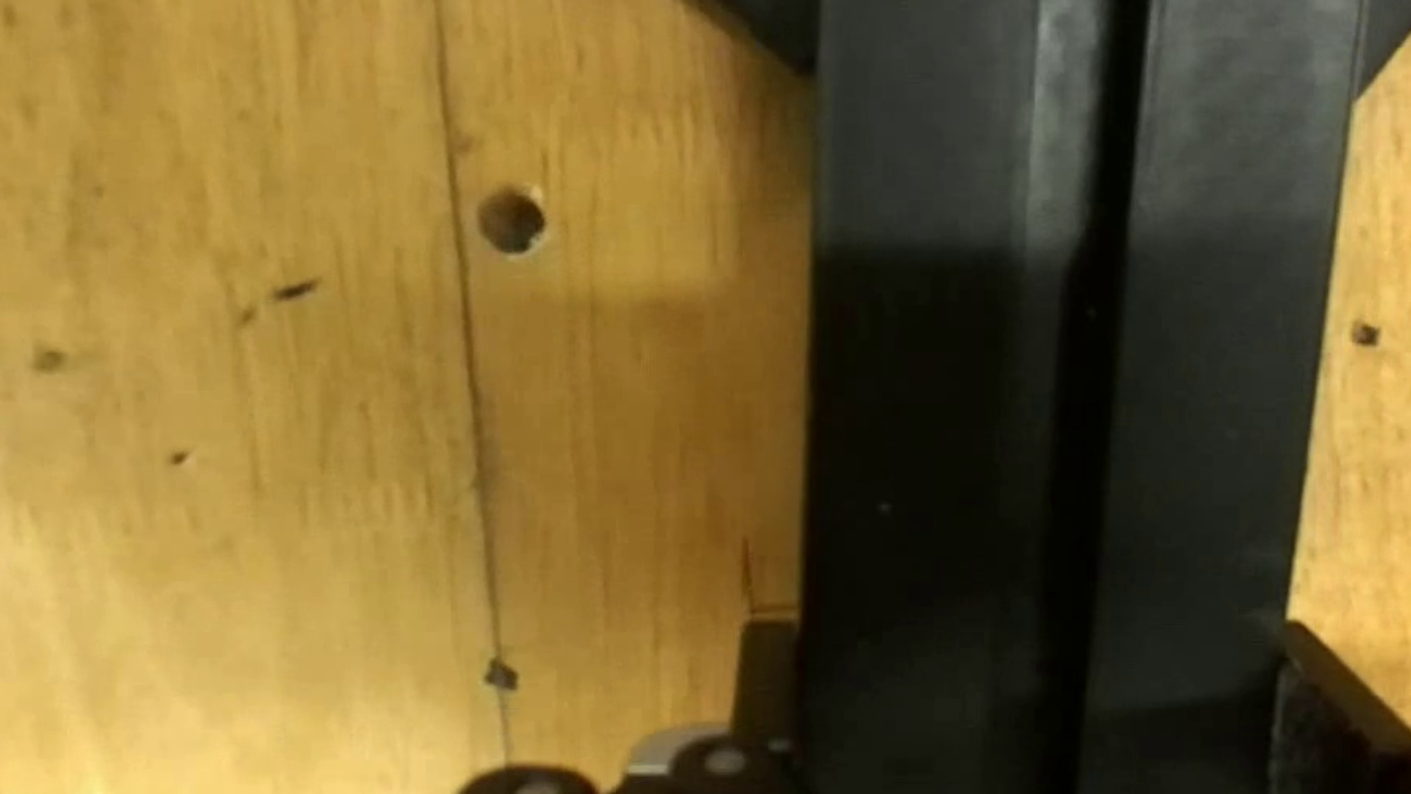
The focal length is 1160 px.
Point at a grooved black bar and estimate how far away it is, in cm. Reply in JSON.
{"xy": [1254, 3], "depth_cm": 13.1}
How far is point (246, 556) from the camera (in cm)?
17.7
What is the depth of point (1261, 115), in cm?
13.4
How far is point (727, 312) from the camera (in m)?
0.18
